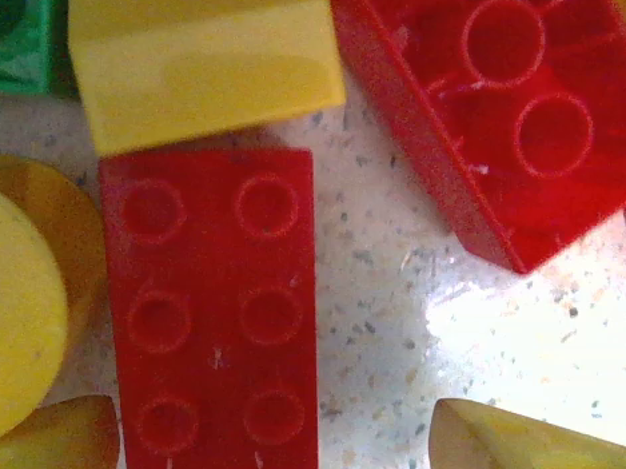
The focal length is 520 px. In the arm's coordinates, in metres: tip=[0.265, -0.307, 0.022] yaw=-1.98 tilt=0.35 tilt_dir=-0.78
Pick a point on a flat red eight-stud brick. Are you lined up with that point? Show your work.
Flat red eight-stud brick: at (212, 345)
Where the gripper would land: (272, 426)
Gap right in the image ≈ -0.011 m
Gap up in the image ≈ 0.019 m
Image right, in the arm's axes = (cos(yaw), sin(yaw)) = (cos(-1.98), sin(-1.98)) = (-0.398, -0.917)
Image up, in the arm's axes = (-sin(yaw), cos(yaw)) = (0.917, -0.398)
Move = gap right · image right + gap up · image up = -0.011 · (-0.398, -0.917) + 0.019 · (0.917, -0.398) = (0.022, 0.003) m
Goal = tip + move = (0.265, -0.307) + (0.022, 0.003) = (0.287, -0.304) m
Distance to move = √(0.022² + 0.003²) = 0.022 m
Lined up (within 0.02 m)? 0.022 ≥ 0.02, so no
